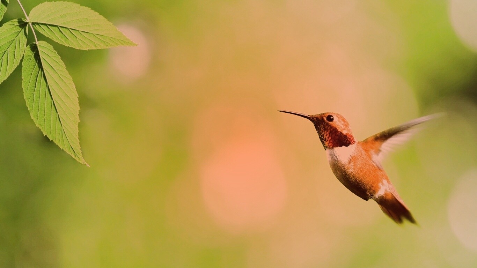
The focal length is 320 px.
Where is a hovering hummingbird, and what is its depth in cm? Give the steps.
Position in the image: (364, 159)
Opposite edges: (287, 110), (414, 222)
Apparent size = sqrt((414 - 287)**2 + (222 - 110)**2) = 169 px
Physical size ~ 8.4 cm
Distance = focal length * physical size / apparent size = 320 * 8.4 / 169 = 15.9 cm
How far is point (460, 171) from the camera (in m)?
0.176
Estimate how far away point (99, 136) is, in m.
0.185
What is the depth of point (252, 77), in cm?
18.3
